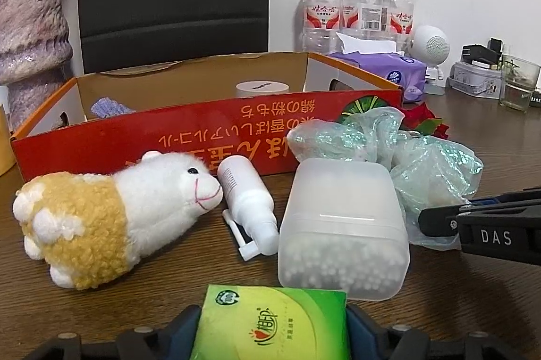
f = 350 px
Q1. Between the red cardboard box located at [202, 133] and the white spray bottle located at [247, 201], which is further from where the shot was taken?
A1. the red cardboard box

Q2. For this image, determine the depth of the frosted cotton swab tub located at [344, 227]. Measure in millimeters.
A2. 167 millimeters

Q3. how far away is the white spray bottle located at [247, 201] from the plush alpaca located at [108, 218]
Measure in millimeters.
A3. 86 millimeters

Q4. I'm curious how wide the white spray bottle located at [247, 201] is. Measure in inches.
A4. 1.2 inches

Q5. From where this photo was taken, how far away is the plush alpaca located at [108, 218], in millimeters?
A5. 166 millimeters

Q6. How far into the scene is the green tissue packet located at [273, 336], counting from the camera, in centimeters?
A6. 13.3 centimeters

